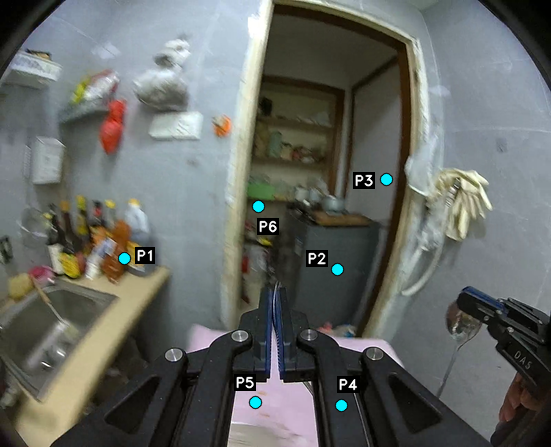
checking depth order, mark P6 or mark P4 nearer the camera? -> Mark P4
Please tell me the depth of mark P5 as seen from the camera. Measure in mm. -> 287 mm
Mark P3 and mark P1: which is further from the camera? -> Mark P3
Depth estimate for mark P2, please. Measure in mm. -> 1192 mm
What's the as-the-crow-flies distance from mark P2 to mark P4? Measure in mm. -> 1210 mm
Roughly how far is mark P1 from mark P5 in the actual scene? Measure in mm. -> 577 mm
